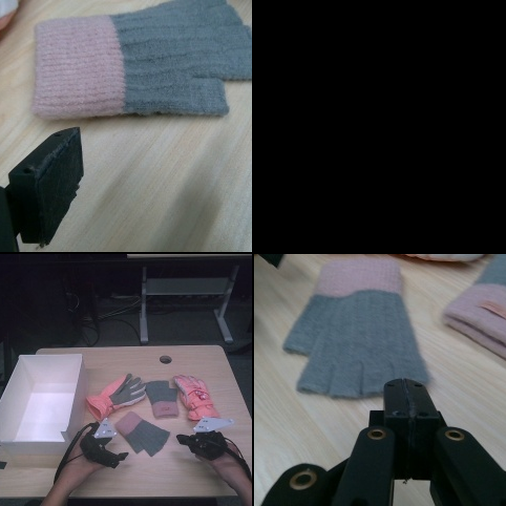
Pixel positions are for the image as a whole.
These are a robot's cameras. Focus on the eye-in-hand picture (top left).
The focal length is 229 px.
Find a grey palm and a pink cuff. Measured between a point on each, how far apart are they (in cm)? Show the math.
Grey palm: at (180, 59), depth: about 15.5 cm
Pink cuff: at (78, 68), depth: about 14.4 cm
Offset in the image plane: about 6.7 cm
Depth offset = 15.5 - 14.4 = 1.1 cm
Distance = sqrt(offset in the image plane^2 + depth offset^2) = sqrt(6.7^2 + 1.1^2) = 6.8 cm
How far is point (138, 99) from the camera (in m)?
0.141
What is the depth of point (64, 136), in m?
0.084
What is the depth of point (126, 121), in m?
0.144
